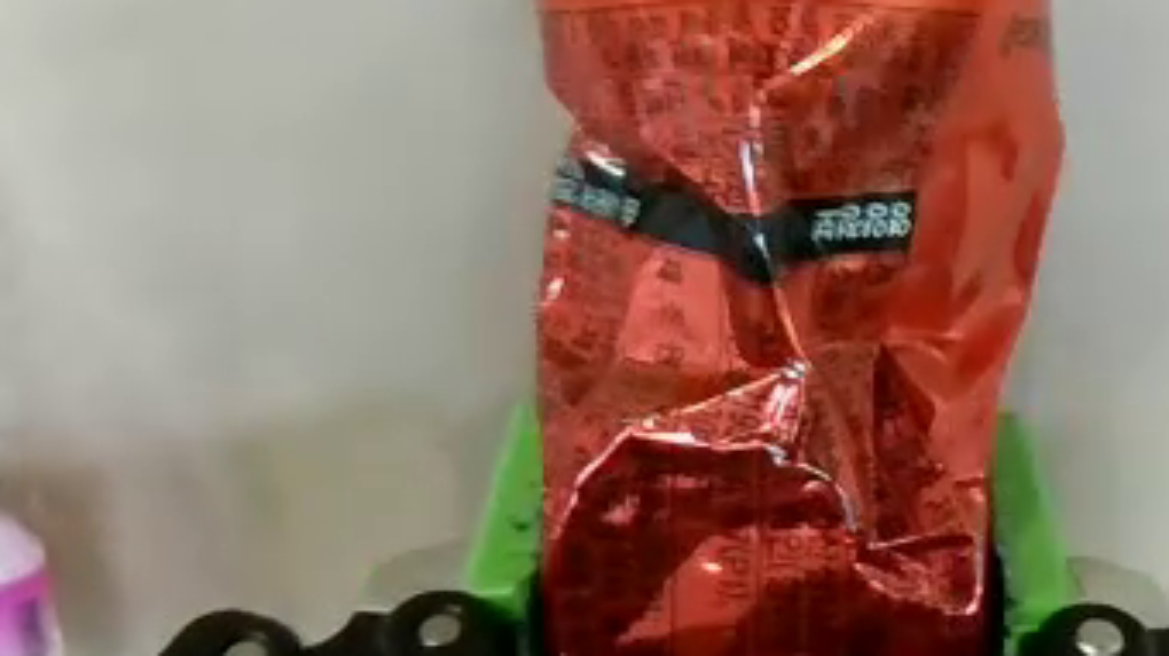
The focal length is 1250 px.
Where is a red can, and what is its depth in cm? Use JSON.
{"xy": [799, 73], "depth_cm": 10.8}
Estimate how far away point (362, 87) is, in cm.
15.2
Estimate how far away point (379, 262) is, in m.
0.15
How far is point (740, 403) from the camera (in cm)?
11.1
